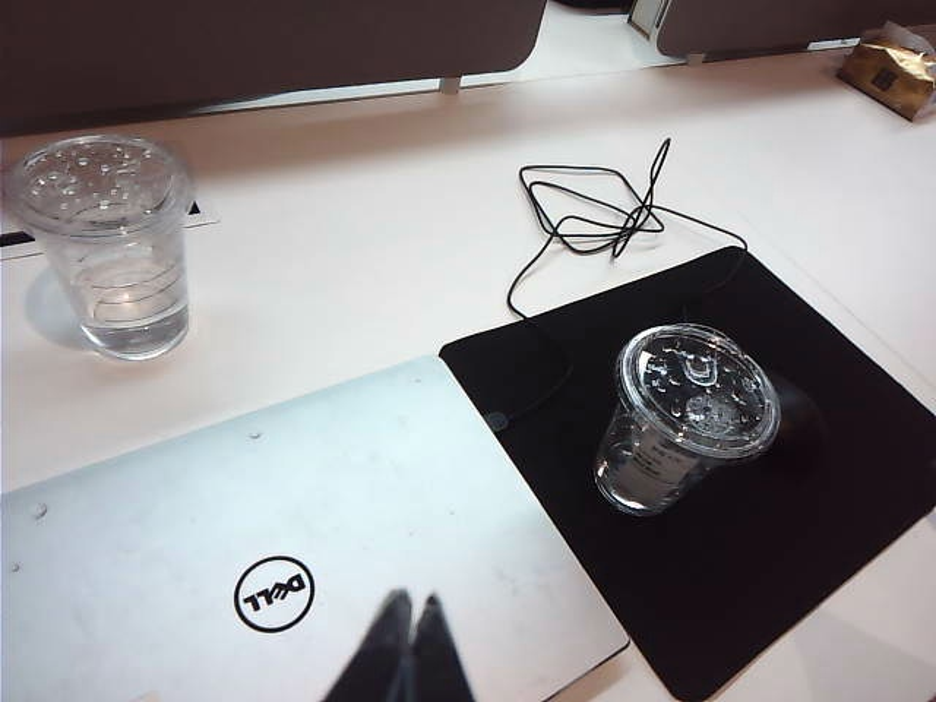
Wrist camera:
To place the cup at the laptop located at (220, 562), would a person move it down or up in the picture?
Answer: down
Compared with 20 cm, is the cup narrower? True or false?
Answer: true
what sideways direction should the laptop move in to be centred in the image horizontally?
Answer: right
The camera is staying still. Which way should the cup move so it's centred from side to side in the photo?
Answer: right
